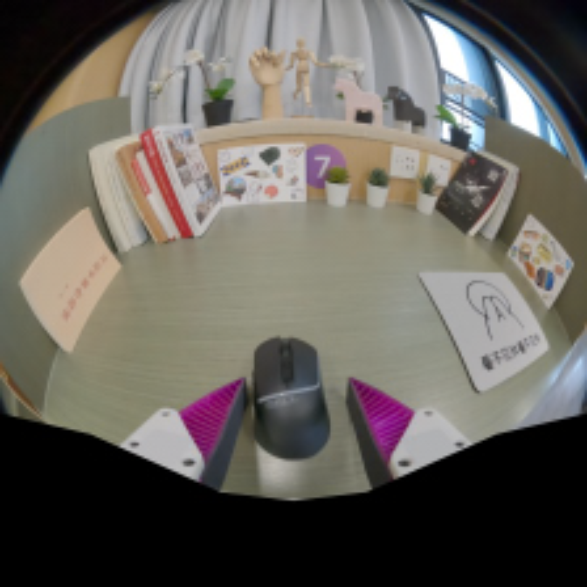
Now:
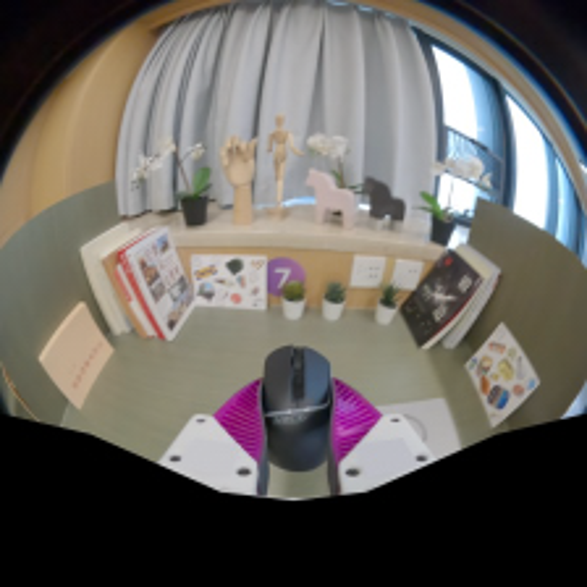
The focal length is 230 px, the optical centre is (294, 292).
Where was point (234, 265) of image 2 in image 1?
[269, 155]
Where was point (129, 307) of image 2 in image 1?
[147, 203]
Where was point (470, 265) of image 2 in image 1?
[494, 162]
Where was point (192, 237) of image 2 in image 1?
[219, 131]
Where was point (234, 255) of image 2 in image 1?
[269, 144]
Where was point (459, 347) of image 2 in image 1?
[496, 241]
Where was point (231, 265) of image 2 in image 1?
[266, 156]
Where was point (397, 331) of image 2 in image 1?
[439, 222]
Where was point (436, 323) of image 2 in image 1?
[476, 209]
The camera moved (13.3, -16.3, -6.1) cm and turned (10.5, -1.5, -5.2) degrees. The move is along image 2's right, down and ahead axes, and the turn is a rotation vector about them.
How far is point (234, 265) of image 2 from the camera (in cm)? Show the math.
In image 1: (269, 155)
Lens distortion: too large to triangulate
Depth ≈ 57.1 cm
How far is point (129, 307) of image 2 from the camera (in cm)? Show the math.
In image 1: (147, 203)
Lens distortion: too large to triangulate
Depth ≈ 44.1 cm
